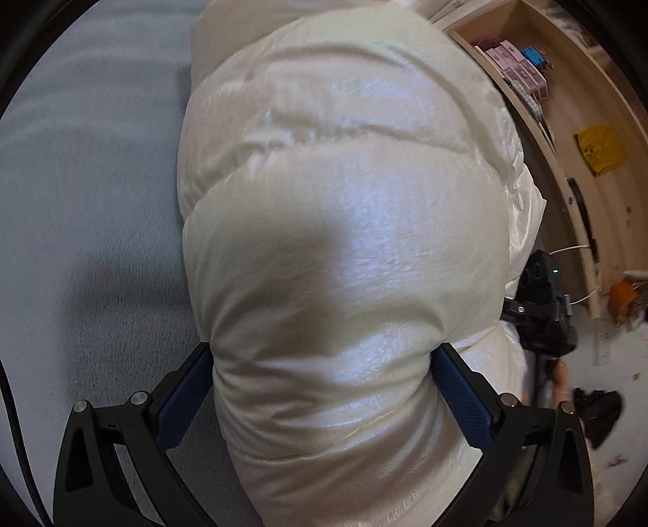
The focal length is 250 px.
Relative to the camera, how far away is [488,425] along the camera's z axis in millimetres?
56
